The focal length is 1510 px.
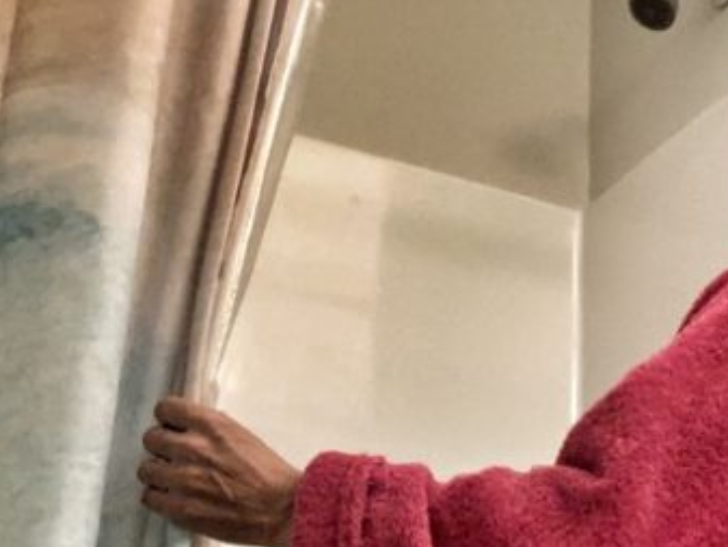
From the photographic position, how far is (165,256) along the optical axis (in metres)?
1.03

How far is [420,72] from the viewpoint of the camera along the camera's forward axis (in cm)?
196

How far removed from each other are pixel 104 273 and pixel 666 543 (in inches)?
14.7

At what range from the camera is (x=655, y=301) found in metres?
1.79

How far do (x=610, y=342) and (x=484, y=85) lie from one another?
0.39 metres

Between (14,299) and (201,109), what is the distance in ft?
0.65

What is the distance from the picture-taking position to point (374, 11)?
6.47ft

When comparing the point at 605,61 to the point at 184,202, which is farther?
the point at 605,61

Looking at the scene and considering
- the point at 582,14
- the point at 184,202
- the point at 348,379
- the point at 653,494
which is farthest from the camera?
the point at 582,14

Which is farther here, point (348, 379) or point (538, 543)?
point (348, 379)

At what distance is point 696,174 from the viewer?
1.74 metres

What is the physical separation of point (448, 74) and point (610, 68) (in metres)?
0.23

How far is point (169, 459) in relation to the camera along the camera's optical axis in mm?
963

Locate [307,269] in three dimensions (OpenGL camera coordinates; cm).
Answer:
(-7, 1, -181)

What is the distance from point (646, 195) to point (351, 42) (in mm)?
428

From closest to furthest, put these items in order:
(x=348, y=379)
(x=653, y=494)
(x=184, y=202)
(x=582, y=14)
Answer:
(x=653, y=494)
(x=184, y=202)
(x=348, y=379)
(x=582, y=14)

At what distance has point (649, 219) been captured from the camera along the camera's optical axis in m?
1.83

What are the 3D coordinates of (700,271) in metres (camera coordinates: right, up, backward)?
(0.38, 0.00, -1.70)

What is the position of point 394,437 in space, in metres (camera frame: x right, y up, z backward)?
(0.04, -0.19, -1.78)

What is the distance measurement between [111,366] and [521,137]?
1.15 meters

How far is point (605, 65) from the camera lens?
6.71ft

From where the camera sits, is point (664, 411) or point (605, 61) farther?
point (605, 61)

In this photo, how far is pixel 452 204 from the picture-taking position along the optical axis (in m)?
1.92
